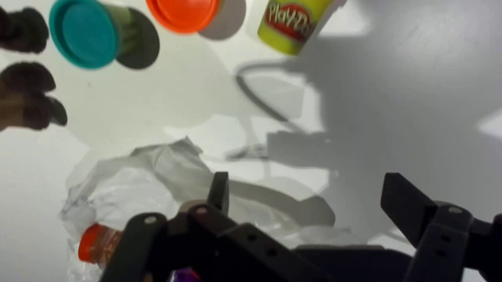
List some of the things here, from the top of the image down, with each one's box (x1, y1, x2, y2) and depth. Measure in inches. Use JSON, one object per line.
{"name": "yellow Play-Doh can", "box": [258, 0, 334, 55], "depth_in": 8.0}
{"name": "teal lid Play-Doh can", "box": [49, 0, 123, 69], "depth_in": 8.4}
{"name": "clear plastic bag", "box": [59, 138, 315, 282], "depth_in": 9.5}
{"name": "small bottle with orange cap", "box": [78, 224, 122, 269], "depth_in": 12.9}

